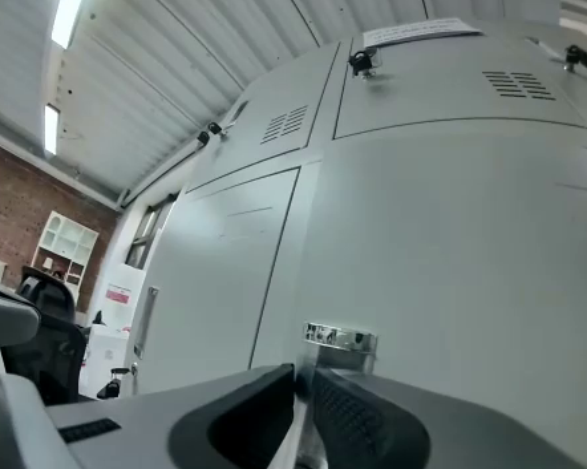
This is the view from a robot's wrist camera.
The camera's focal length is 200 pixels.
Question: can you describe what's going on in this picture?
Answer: it's a low, tilted view looking up at big light grey panels with vents and handles, with a shiny metal cylinder between the gripper's dark fingertips. there's a white ridged ceiling with bright lights above. off to the left you can see a black chair, a brick wall and a white shelf unit.

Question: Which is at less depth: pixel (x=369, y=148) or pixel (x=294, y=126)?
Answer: Pixel (x=369, y=148)

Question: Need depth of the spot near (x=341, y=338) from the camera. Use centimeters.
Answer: 10.4 centimeters

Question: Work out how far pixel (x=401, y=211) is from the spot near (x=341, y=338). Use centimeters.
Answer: 9.5 centimeters

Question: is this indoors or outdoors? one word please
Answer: indoors

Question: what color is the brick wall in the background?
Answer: reddish brown

